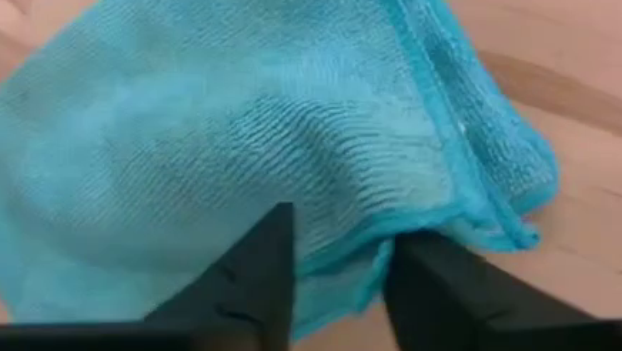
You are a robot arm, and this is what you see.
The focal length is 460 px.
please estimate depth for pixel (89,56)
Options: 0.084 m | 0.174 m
0.174 m
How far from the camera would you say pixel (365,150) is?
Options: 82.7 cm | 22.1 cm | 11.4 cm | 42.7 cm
11.4 cm
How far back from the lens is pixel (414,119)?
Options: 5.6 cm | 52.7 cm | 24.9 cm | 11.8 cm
11.8 cm
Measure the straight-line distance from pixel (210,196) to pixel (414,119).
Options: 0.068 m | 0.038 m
0.068 m
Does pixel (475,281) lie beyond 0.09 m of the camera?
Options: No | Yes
No
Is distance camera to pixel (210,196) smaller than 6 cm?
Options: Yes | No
No
